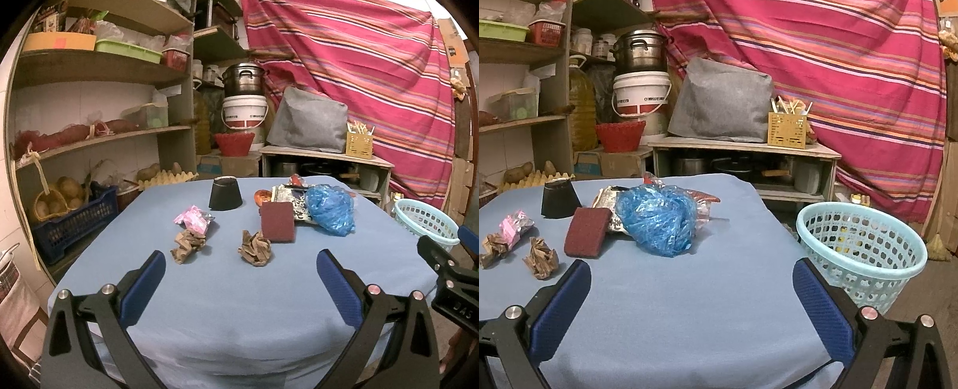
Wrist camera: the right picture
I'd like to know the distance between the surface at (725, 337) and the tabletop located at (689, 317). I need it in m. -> They're about 0.042 m apart.
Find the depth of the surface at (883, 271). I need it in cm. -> It's 24.3 cm away.
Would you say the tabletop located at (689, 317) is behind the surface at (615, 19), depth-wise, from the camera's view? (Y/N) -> N
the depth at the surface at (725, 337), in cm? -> Roughly 19.3 cm from the viewpoint.
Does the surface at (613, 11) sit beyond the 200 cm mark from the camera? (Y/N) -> N
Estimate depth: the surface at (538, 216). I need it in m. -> Estimated at 0.405 m.
